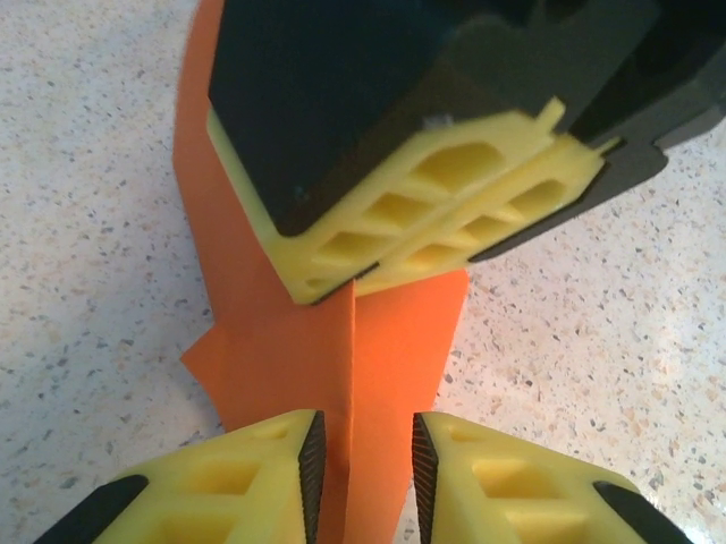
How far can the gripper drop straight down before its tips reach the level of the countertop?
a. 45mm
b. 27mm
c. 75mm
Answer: a. 45mm
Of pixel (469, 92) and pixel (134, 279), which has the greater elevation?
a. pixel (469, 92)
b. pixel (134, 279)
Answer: a. pixel (469, 92)
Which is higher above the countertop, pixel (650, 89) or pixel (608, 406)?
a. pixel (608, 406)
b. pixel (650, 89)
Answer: b. pixel (650, 89)
